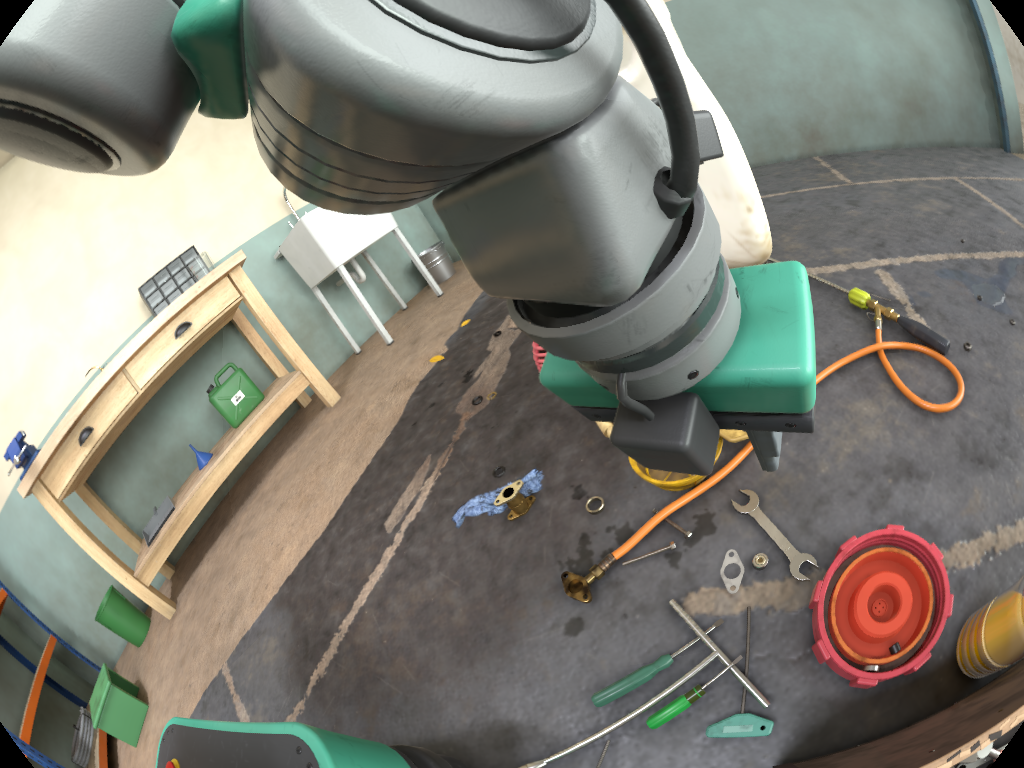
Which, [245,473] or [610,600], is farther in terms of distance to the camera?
[245,473]

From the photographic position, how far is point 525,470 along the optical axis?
70.2cm

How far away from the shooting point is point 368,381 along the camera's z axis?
65.55 inches

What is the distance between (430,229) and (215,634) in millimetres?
3063

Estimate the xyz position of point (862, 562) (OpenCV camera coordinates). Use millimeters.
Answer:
(399, 203, 249)

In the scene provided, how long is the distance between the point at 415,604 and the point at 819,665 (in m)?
0.612

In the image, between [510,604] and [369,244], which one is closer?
[510,604]

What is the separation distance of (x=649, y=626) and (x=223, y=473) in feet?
5.489

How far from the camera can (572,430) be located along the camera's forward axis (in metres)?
0.725

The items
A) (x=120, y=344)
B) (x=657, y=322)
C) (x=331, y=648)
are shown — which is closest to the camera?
(x=657, y=322)

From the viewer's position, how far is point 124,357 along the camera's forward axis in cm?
87.1

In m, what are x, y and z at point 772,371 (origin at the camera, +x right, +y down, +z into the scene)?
(0.076, -0.004, 0.089)

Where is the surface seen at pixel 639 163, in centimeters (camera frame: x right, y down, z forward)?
(2.5, -4.3, 6.1)

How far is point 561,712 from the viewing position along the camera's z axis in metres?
0.320

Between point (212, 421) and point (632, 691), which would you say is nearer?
point (632, 691)

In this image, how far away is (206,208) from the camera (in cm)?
152.3

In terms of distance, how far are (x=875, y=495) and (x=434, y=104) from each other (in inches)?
22.81

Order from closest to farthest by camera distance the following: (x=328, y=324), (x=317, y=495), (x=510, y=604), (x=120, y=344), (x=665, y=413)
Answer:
(x=665, y=413)
(x=510, y=604)
(x=317, y=495)
(x=120, y=344)
(x=328, y=324)

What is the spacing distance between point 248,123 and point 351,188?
2.958 m

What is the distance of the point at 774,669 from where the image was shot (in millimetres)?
240

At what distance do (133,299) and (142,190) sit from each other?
0.686 meters

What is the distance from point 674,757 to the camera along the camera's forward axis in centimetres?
21.7

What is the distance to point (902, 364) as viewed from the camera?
0.379m
